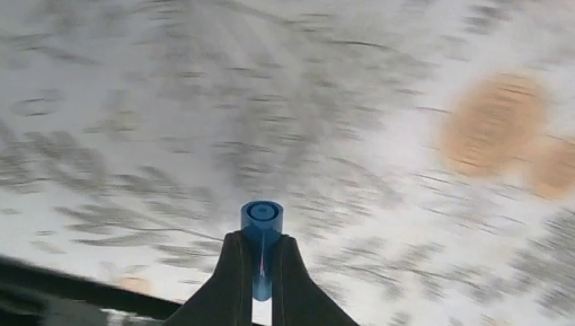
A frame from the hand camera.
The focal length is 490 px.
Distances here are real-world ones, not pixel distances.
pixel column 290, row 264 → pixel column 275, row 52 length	5.9 centimetres
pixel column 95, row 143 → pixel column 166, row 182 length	2.4 centimetres
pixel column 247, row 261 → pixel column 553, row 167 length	13.0 centimetres
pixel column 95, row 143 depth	13.9 centimetres
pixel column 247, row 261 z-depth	11.7 centimetres
